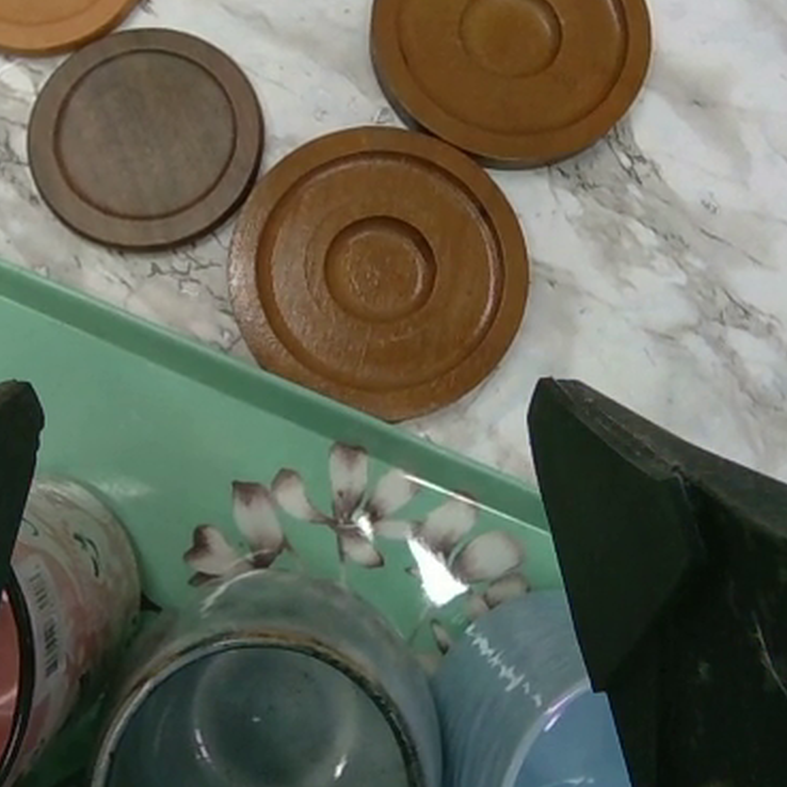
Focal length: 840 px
side offset from the gripper to the dark wooden coaster @ (510, 26)	right 85 millimeters
fingertips to the dark wooden coaster @ (510, 26) along approach axis	209 millimeters
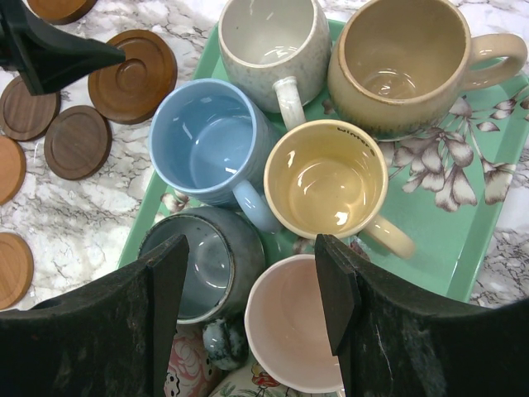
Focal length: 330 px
side offset from the gripper to the tray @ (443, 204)	right 165 millimeters
fingertips to the tray along approach axis	95 millimeters
